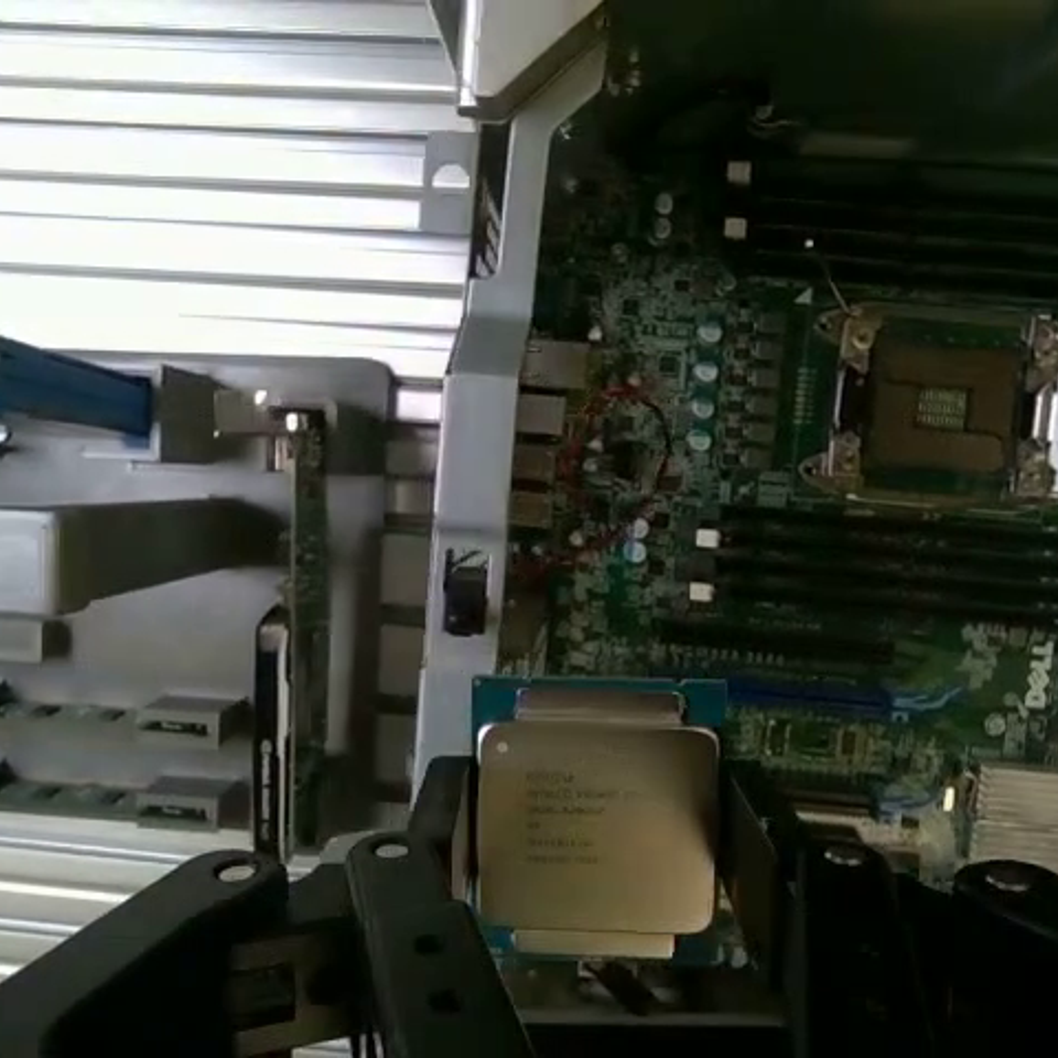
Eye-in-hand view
Prompt: I'm wondering whether the flat square silver-topped chip near (600, 834) is less wide than 10 cm. Write 1 for yes and 0 for no.
Response: 1

Prompt: For this image, determine the depth of the metal-framed socket near (940, 406).
Response: 33.5 cm.

